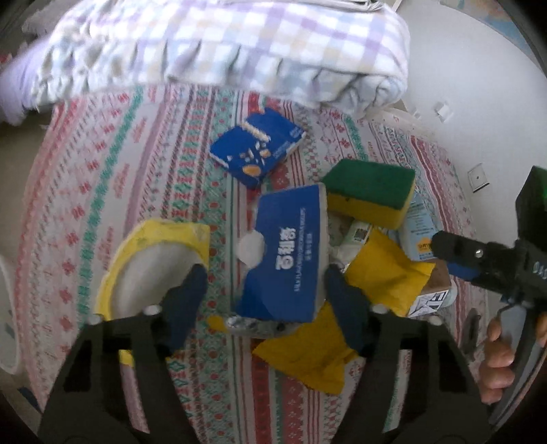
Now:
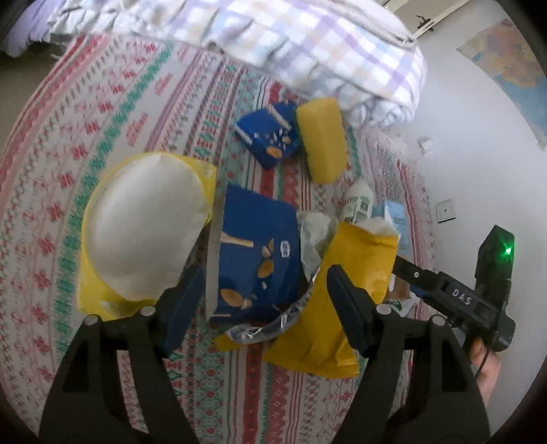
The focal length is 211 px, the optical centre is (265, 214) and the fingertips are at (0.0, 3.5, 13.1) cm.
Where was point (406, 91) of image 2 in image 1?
[387, 57]
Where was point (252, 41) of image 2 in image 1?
[207, 61]
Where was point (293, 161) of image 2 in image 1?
[283, 170]
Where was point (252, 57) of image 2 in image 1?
[212, 77]
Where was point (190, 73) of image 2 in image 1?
[163, 111]
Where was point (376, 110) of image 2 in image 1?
[363, 89]
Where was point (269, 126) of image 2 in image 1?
[244, 144]
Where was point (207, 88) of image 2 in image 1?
[181, 120]
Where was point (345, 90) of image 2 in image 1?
[323, 78]
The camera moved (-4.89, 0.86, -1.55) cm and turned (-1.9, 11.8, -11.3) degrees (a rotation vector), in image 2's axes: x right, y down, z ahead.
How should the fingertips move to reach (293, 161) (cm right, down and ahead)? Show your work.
Match in image 1: (283, 170)
Lens distortion: small
With the camera's turn undone = (283, 170) rotated by (1.9, -11.8, 11.3) degrees = (249, 163)
Disparity in x = 249 − 293 = -44 px
Pixels from centre = 249 − 265 = -16 px
Depth = (focal length × move right − pixels from centre × move ahead) / disparity = (211 × (-4.89) − (-16) × (-1.55)) / (-44) = (-1031.79 − 24.8) / (-44) = -1056.59 / (-44) = 24.0 cm
Right of the camera ≈ 3.4 cm
Down from the camera ≈ -6.3 cm
Offset = (right, down, depth) − fingertips = (3.4, -6.3, 24.0) − (0.0, 3.5, 13.1) = (3.4, -9.8, 10.9) cm
Between the fingers? no
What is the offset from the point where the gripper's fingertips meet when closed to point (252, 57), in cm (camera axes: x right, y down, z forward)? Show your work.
Match in image 1: (212, 77)
Lens distortion: significant, but it mostly cancels in the depth
With the camera's turn undone = (212, 77) rotated by (1.9, -11.8, 11.3) degrees = (193, 45)
Disparity in x = 193 − 252 = -59 px
Pixels from centre = 193 − 265 = -72 px
Depth = (focal length × move right − pixels from centre × move ahead) / disparity = (211 × (-4.89) − (-72) × (-1.55)) / (-59) = (-1031.79 − 111.6) / (-59) = -1143.39 / (-59) = 19.4 cm
Right of the camera ≈ -1.4 cm
Down from the camera ≈ -18.2 cm
Offset = (right, down, depth) − fingertips = (-1.4, -18.2, 19.4) − (0.0, 3.5, 13.1) = (-1.4, -21.7, 6.3) cm
Between the fingers? no
